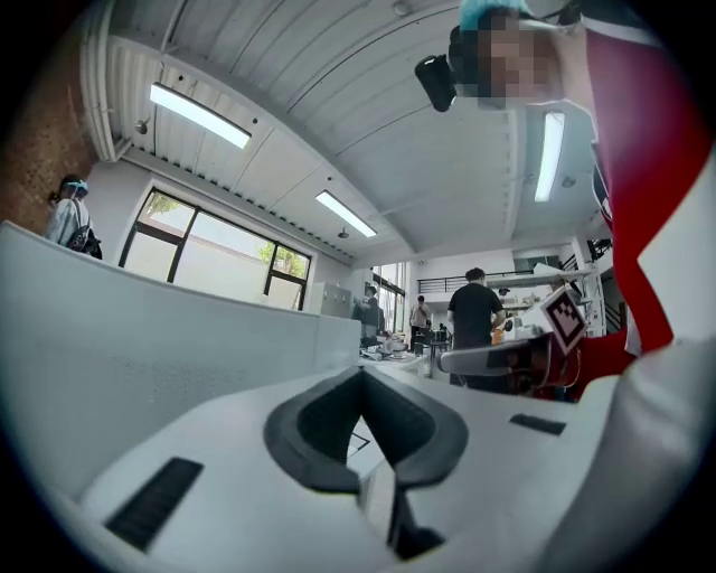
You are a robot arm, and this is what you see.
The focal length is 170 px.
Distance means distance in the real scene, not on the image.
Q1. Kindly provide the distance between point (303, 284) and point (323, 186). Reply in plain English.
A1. In the real scene, point (303, 284) and point (323, 186) are separated by 7.4 ft, point to point.

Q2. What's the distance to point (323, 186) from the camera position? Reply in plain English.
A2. Along the camera's viewing axis, point (323, 186) is 7.1 ft out.

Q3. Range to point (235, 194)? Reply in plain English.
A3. Along the camera's viewing axis, point (235, 194) is 7.4 ft out.

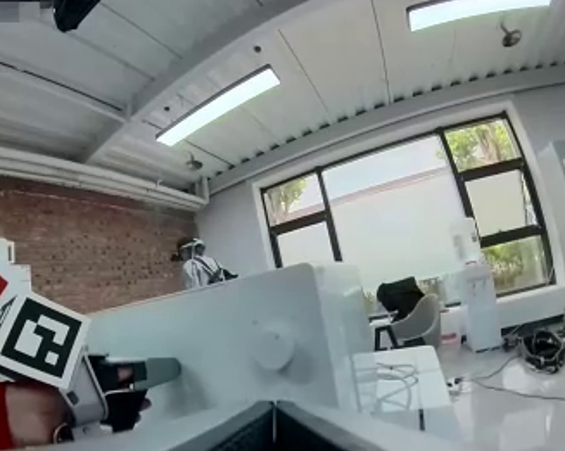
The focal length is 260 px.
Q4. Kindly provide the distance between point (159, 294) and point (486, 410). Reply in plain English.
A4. In the real scene, point (159, 294) and point (486, 410) are separated by 11.1 ft, point to point.

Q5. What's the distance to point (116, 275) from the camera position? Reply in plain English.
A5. Along the camera's viewing axis, point (116, 275) is 8.4 ft out.

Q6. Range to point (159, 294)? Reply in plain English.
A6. Along the camera's viewing axis, point (159, 294) is 9.8 ft out.

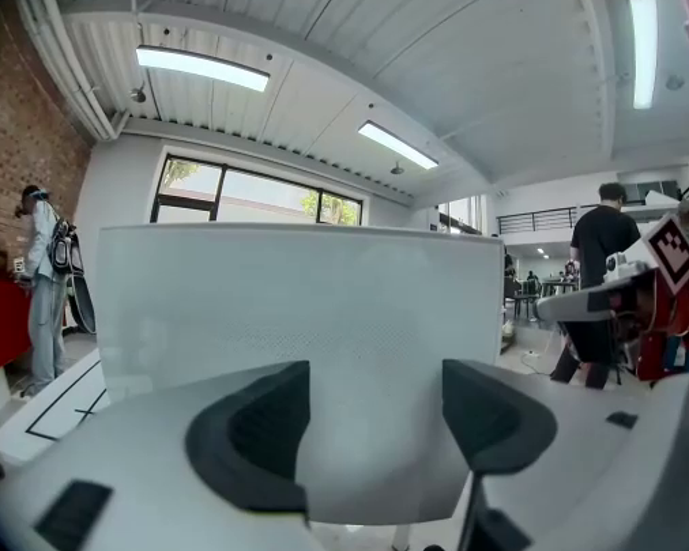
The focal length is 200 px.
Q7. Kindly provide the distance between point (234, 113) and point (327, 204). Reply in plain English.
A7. In the real scene, point (234, 113) and point (327, 204) are separated by 6.8 ft, point to point.

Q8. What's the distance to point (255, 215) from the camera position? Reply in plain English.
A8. Along the camera's viewing axis, point (255, 215) is 9.9 ft out.

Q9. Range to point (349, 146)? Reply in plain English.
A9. Along the camera's viewing axis, point (349, 146) is 8.7 ft out.

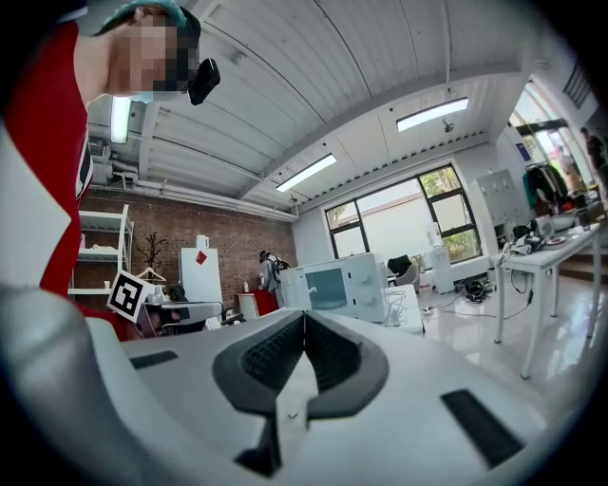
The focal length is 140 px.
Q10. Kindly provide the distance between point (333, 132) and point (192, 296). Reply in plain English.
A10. In the real scene, point (333, 132) and point (192, 296) are separated by 9.3 ft, point to point.

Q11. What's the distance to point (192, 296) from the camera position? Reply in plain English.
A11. Along the camera's viewing axis, point (192, 296) is 4.9 ft out.

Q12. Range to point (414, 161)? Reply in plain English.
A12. Along the camera's viewing axis, point (414, 161) is 7.9 ft out.

